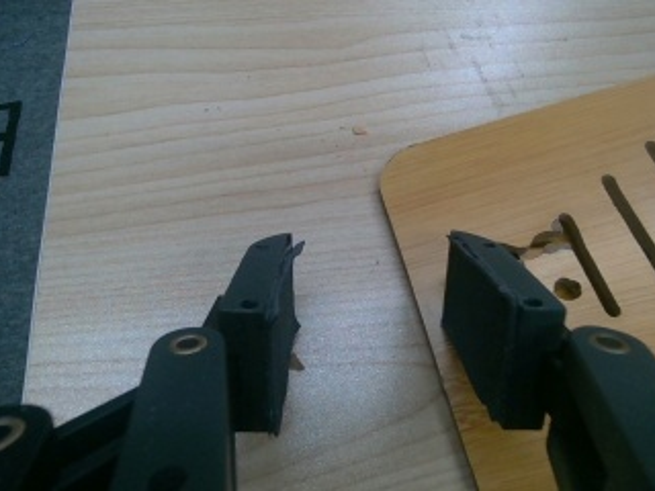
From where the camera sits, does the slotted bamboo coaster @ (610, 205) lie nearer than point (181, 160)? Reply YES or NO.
YES.

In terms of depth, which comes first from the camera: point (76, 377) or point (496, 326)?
Point (496, 326).

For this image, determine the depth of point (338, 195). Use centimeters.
Roughly 13.5 cm.

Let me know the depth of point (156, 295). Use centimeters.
Roughly 11.6 cm.

